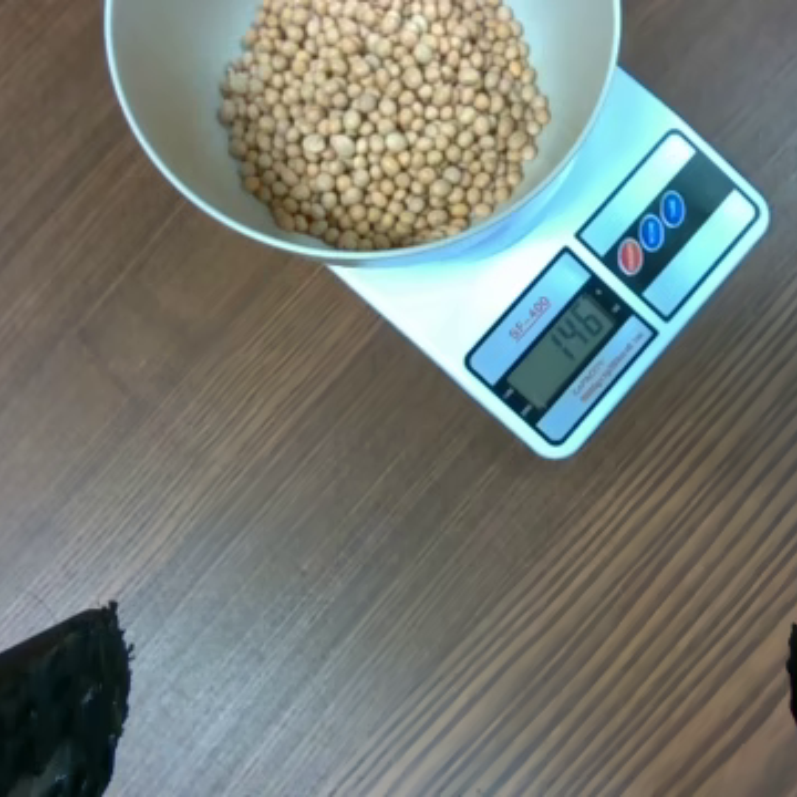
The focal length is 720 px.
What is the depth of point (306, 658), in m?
0.31
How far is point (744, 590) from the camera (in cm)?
31.4
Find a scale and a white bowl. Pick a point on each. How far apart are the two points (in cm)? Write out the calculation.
Scale: at (547, 313), depth ≈ 30.4 cm
White bowl: at (173, 36), depth ≈ 25.4 cm
Gap across the image ≈ 16.6 cm
Depth gap = 30.4 - 25.4 = 5.0 cm
Total distance = √(gap across the image² + depth gap²) = √(16.6² + 5.0²) = 17.3 cm
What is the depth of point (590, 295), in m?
0.31
